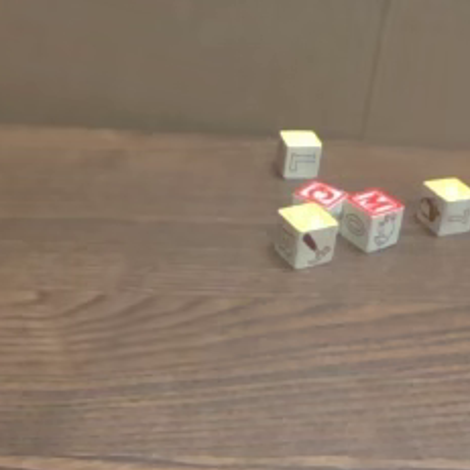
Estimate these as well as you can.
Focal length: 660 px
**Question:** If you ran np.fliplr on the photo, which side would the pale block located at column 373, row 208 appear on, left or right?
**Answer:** Left

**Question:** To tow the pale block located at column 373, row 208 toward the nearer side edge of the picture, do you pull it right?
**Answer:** Yes

